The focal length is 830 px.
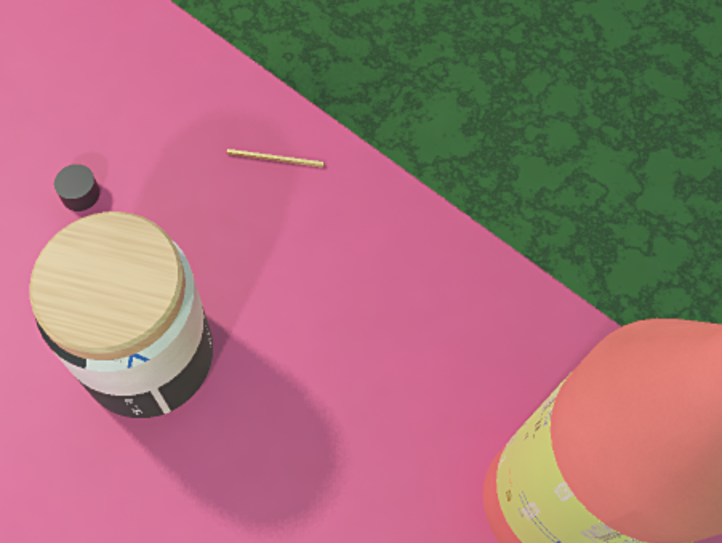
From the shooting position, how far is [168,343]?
405 mm

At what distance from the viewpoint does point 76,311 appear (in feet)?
1.274

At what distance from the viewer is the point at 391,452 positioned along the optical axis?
0.489 metres

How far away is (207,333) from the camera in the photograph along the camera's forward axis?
472 millimetres

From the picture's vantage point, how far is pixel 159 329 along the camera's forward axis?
0.391 meters

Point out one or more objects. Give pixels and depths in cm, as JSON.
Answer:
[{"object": "cap", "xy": [77, 188], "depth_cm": 52.7}, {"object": "jar", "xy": [122, 313], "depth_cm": 38.9}]

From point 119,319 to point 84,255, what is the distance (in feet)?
0.130

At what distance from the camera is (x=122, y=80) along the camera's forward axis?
1.917 feet

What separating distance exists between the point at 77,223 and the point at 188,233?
13.4cm

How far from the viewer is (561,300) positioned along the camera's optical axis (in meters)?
0.533

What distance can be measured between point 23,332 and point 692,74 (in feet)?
5.009

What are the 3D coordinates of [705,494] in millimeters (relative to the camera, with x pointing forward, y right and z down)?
(284, 109, 70)

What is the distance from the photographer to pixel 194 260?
530 mm

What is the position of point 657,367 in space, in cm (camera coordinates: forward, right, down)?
(28.2, 9.4, 3.0)
